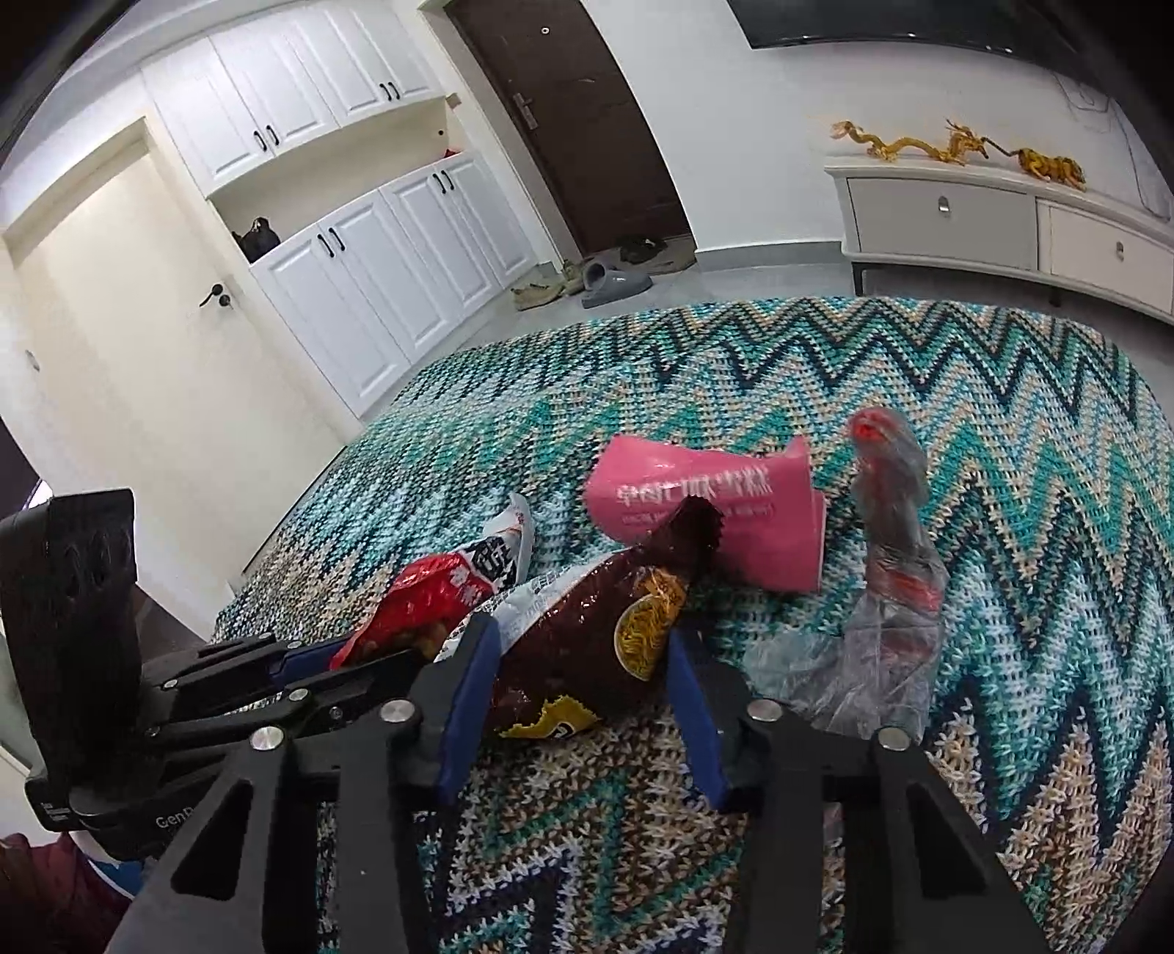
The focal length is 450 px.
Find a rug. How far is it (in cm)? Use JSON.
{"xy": [585, 842], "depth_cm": 9.8}
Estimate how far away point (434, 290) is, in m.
1.83
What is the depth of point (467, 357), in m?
0.39
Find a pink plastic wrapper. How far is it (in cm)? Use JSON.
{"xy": [768, 501], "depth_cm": 11.4}
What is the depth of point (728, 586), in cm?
13.7
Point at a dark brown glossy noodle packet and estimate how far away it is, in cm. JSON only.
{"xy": [585, 664], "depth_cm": 10.8}
